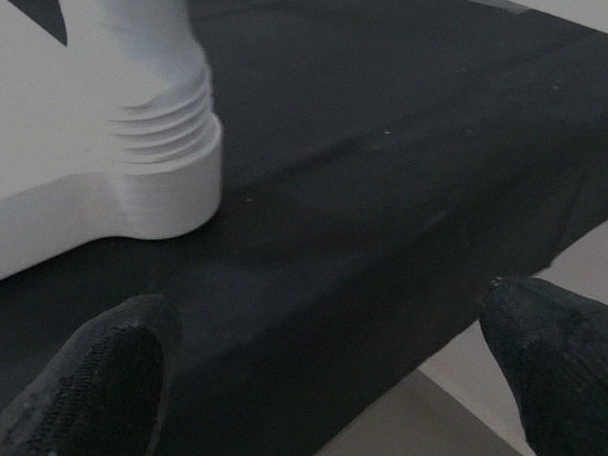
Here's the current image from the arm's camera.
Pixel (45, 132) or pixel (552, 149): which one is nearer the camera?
pixel (45, 132)
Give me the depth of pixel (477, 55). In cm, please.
37.8
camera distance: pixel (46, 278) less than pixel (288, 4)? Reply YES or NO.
YES
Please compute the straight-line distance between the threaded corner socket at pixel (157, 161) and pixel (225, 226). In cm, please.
4.0
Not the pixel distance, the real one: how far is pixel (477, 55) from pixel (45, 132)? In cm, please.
31.2
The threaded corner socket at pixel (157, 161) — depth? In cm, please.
18.2
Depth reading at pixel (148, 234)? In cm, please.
19.4
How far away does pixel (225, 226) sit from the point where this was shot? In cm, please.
20.6
